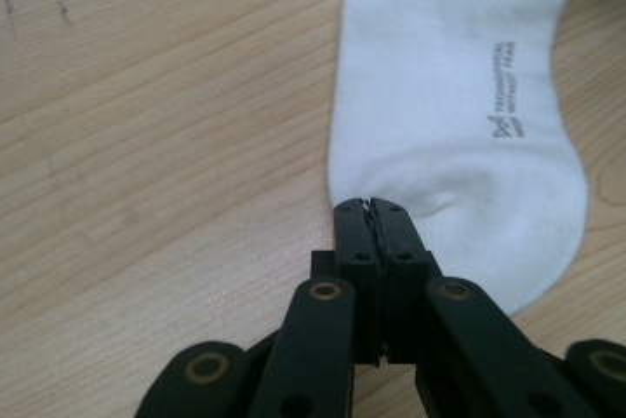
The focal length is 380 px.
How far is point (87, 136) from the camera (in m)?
0.140
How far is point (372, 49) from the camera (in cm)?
14.8
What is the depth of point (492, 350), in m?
0.055
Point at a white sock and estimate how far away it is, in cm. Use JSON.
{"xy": [451, 145], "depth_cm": 11.9}
